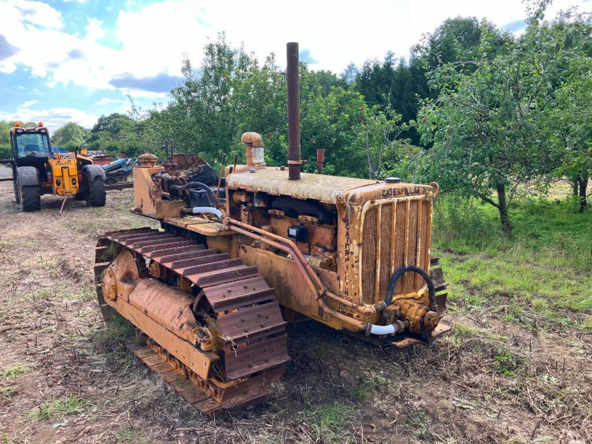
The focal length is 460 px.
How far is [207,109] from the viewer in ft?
49.9

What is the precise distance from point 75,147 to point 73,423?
43.3 feet

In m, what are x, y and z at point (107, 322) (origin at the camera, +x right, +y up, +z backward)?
(-2.28, -1.21, -5.58)

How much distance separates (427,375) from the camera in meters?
4.23

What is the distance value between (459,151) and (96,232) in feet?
27.1

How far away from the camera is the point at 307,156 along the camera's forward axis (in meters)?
12.0

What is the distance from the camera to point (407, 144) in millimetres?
15141

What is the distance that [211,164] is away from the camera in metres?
14.8

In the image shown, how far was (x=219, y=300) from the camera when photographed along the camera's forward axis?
3.59 metres

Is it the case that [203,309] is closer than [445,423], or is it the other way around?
[445,423]

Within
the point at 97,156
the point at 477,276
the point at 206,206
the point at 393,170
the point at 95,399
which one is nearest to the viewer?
the point at 95,399

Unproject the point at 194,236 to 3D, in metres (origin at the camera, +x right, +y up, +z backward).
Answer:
(-1.20, -0.17, -5.43)

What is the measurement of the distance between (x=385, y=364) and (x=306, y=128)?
808cm

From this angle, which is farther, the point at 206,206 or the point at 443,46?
the point at 443,46

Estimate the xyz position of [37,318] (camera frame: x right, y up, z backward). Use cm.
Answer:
(-321, -120, -570)

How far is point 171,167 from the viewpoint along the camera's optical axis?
6.00 meters

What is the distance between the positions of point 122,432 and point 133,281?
77.2 inches

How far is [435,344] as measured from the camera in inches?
189

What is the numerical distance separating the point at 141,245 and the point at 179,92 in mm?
11793

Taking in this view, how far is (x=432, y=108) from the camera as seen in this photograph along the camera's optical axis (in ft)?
31.2

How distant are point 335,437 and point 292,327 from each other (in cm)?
191

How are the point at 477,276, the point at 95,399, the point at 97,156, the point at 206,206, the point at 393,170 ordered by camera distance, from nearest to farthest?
the point at 95,399 → the point at 206,206 → the point at 477,276 → the point at 393,170 → the point at 97,156
